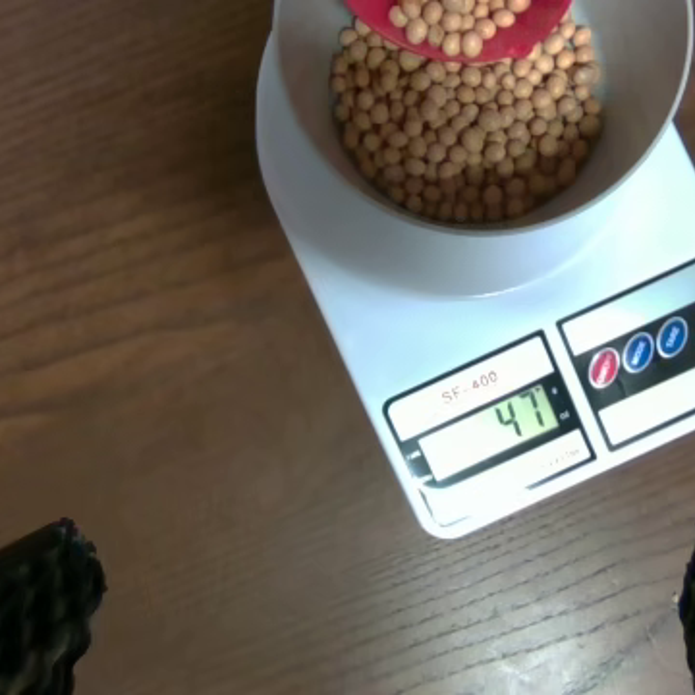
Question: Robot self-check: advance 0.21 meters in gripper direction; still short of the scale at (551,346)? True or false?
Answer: False

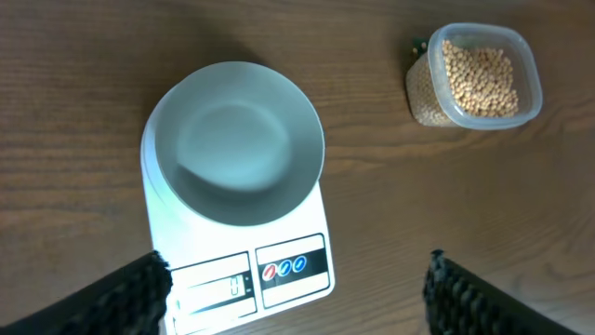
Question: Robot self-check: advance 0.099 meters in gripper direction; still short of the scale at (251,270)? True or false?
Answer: True

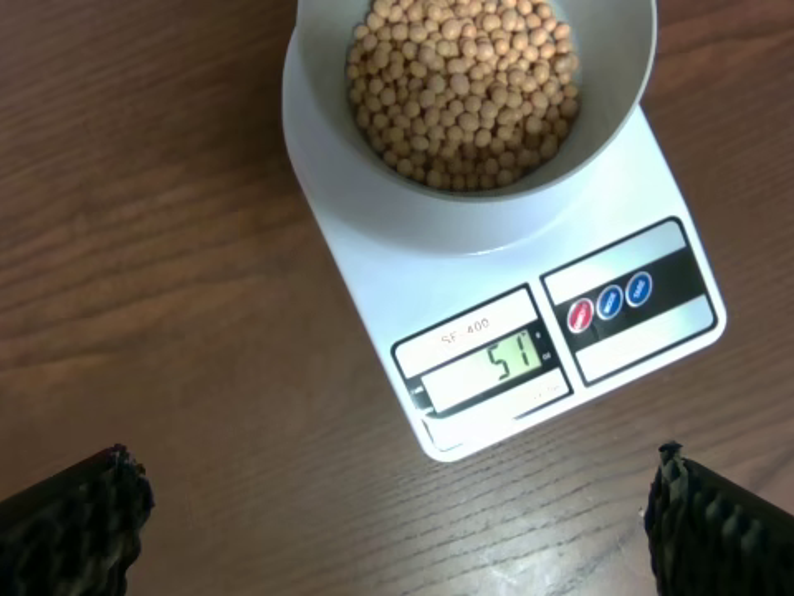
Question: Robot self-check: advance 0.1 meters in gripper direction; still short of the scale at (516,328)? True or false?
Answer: True

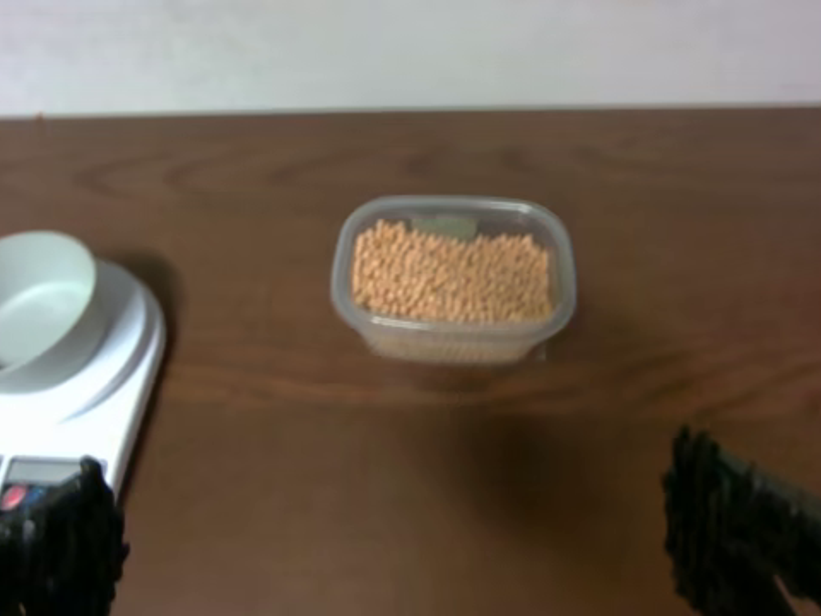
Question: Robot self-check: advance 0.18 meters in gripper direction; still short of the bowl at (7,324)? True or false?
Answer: True

